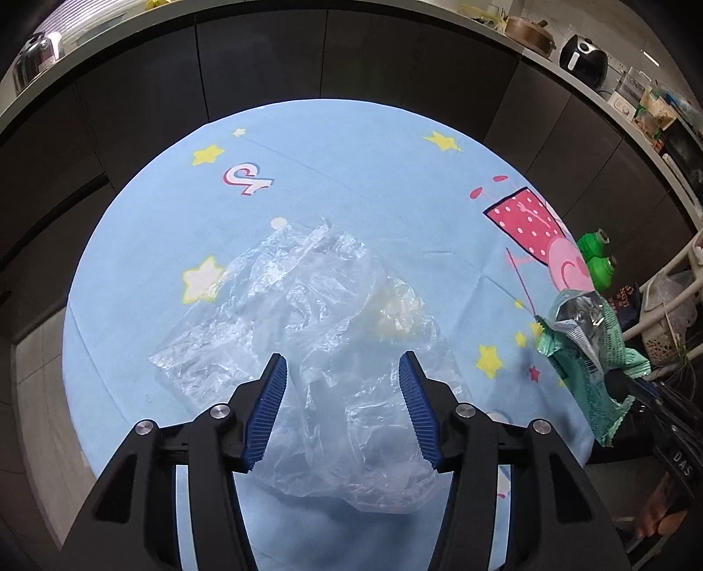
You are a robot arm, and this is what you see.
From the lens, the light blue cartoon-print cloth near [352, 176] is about 240 millimeters away.
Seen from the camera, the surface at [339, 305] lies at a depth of 174 millimeters.
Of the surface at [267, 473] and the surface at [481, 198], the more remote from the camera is the surface at [481, 198].
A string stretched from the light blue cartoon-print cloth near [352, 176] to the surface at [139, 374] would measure 244 millimeters.
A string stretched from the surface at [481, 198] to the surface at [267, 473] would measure 306 millimeters.
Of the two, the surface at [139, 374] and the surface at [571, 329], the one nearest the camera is the surface at [571, 329].
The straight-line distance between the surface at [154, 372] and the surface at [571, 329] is 256 millimeters.
